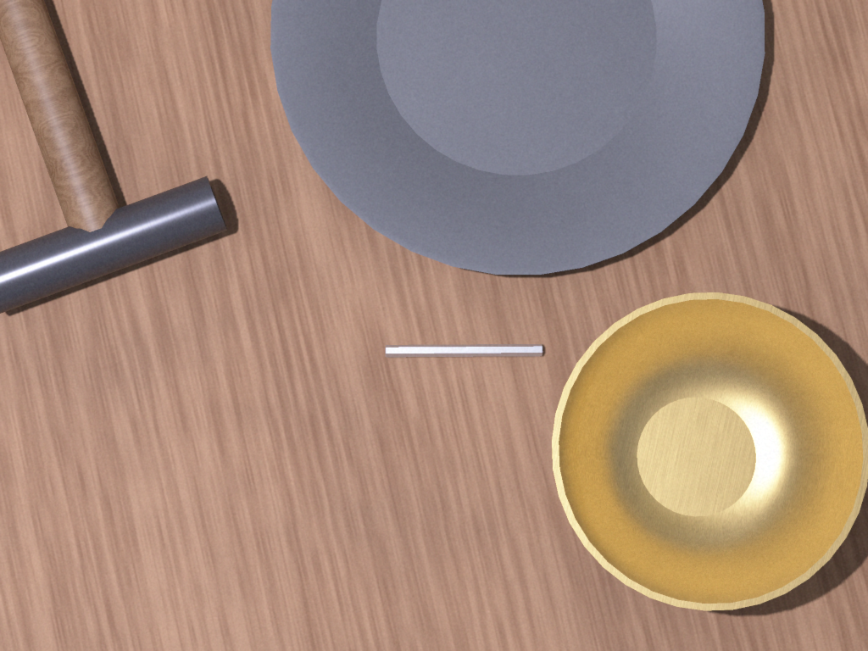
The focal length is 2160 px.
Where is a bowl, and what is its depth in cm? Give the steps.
Pixel: (710, 451)
Edge pixels: (709, 292), (709, 609)
Apparent size = 609 - 292 = 317 px
True size ≈ 13.7 cm
Distance = focal length · true size / apparent size = 2160 · 13.7 / 317 = 93.4 cm
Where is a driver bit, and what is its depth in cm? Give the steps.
Pixel: (464, 350)
Edge pixels: (386, 350), (542, 350)
Apparent size = 542 - 386 = 156 px
True size ≈ 7.1 cm
Distance = focal length · true size / apparent size = 2160 · 7.1 / 156 = 98.3 cm
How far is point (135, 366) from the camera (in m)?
0.993
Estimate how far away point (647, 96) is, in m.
1.005
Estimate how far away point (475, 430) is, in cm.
99.1
